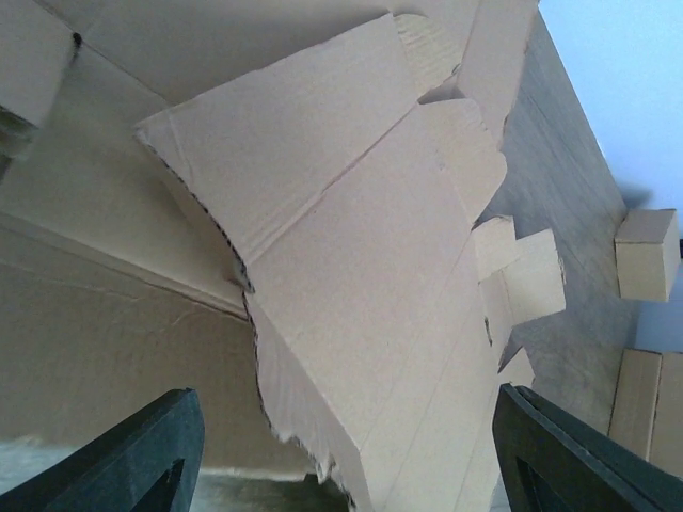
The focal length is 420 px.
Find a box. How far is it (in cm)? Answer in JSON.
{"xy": [646, 240], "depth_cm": 59.8}
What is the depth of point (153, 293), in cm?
14.4
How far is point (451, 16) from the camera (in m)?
0.276
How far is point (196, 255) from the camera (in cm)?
16.2
